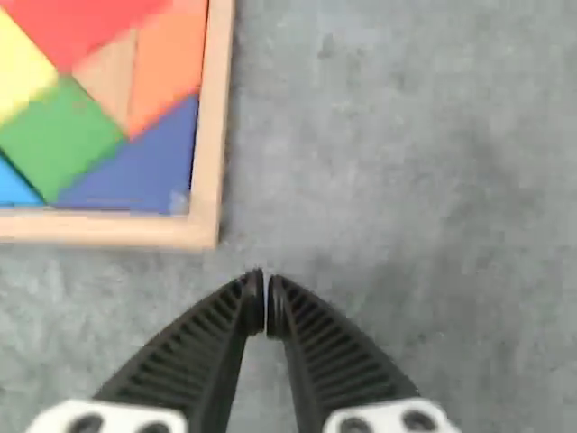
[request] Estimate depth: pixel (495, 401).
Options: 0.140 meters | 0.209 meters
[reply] 0.140 meters
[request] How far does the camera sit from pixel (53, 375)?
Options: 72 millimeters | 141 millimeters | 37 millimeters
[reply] 141 millimeters
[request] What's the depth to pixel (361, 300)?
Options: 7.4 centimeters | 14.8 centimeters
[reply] 14.8 centimeters
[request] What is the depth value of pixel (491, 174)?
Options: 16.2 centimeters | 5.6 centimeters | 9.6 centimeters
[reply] 16.2 centimeters
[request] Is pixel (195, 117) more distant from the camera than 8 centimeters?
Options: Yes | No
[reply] Yes
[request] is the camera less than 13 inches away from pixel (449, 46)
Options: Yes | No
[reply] Yes
